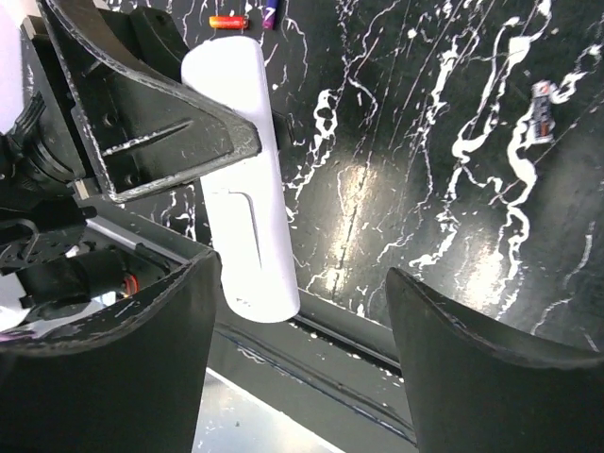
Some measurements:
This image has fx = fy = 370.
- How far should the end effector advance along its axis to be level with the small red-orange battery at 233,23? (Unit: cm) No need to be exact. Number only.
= 31
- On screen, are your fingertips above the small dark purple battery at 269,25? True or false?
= False.
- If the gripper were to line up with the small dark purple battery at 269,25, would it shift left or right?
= left
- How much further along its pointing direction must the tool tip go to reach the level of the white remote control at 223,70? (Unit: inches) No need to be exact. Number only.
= 3
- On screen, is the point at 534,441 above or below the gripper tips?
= Below.
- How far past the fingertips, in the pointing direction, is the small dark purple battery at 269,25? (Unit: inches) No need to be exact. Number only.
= 12
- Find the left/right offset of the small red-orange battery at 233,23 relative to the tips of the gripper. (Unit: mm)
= left: 69
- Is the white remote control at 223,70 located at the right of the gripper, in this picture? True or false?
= False.
